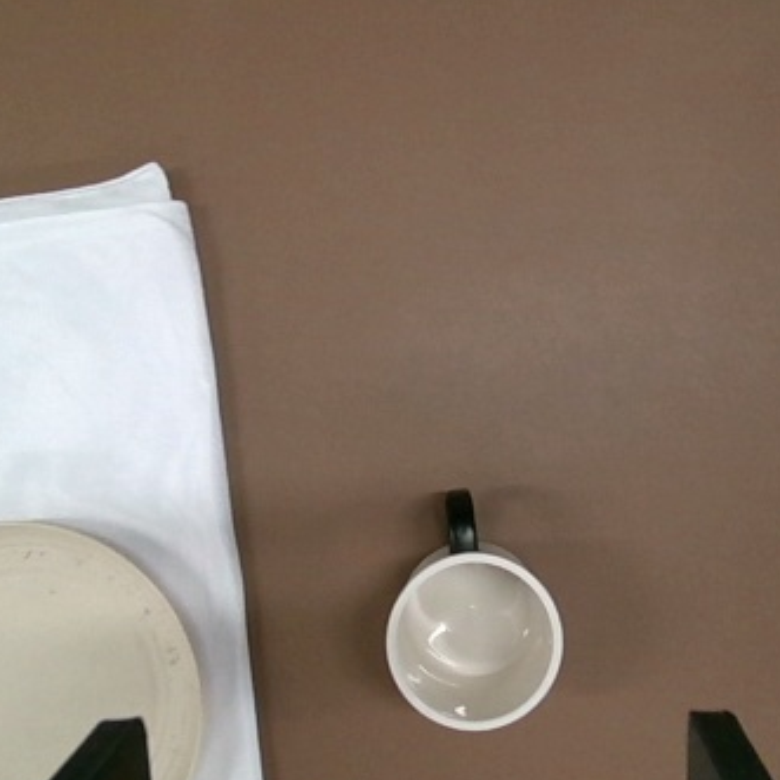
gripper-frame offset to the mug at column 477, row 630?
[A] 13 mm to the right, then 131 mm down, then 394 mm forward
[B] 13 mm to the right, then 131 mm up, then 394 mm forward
[A] 13 mm to the right, then 131 mm down, then 394 mm forward
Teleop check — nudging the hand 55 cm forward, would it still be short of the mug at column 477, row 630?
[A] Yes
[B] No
[B] No
